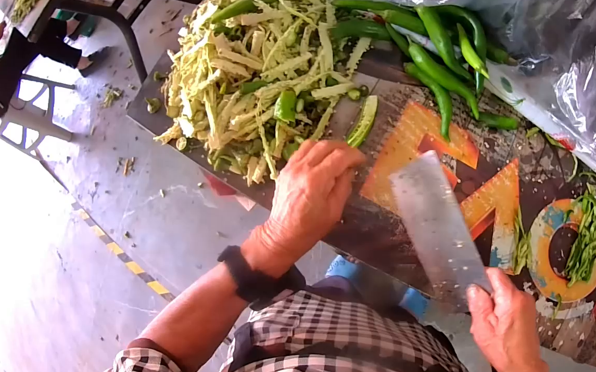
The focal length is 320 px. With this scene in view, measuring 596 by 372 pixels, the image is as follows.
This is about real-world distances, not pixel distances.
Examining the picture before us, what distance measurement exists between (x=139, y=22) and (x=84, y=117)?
1.954 feet

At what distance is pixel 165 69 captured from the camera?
452 millimetres

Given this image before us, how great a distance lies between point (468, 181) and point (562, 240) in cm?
16.1

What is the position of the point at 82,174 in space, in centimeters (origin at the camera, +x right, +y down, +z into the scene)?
(-116.4, -6.0, 141.6)

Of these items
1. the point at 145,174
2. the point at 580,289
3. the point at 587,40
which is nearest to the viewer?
the point at 587,40

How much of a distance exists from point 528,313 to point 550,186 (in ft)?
0.645

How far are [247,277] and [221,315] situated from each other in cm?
4.7

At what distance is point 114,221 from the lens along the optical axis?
130.6 centimetres

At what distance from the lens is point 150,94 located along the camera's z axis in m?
0.455

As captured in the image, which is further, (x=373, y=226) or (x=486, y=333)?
(x=373, y=226)

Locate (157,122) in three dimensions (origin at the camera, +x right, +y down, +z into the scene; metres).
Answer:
(-0.217, -0.094, 0.446)

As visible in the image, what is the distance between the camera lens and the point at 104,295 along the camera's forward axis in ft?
4.221

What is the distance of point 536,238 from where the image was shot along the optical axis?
1.039ft

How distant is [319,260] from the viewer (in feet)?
3.793

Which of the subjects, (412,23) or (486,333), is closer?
(486,333)

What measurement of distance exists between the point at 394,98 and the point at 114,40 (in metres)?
1.835

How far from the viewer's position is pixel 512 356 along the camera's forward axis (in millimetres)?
207

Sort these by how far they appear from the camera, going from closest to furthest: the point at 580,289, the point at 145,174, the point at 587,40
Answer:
the point at 587,40, the point at 580,289, the point at 145,174

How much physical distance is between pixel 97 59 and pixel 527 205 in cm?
205.2

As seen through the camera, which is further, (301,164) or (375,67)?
(375,67)

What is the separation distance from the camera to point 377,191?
366mm

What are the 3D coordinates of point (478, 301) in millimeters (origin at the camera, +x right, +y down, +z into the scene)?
(170, 115, 260)

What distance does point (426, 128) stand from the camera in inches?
14.35
